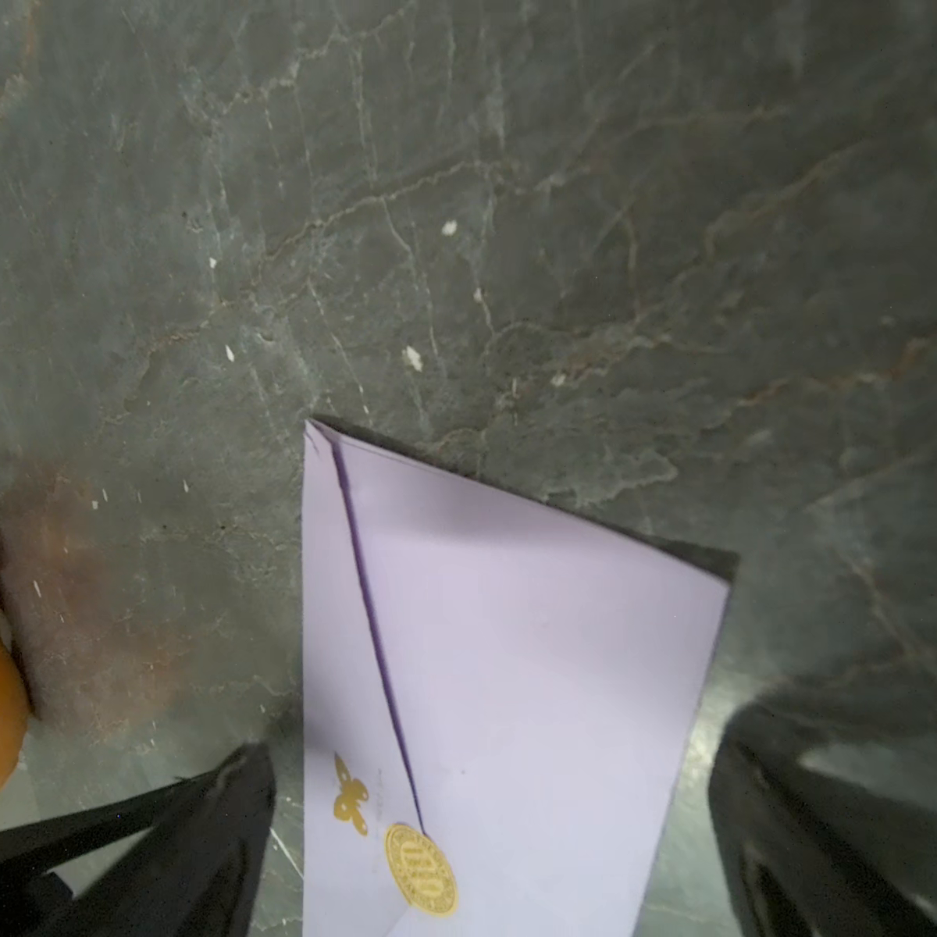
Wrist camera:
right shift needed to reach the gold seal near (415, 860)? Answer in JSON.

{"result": false}

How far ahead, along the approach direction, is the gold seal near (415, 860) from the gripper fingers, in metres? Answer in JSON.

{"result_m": 0.026}

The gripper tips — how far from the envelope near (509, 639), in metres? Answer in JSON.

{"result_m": 0.027}

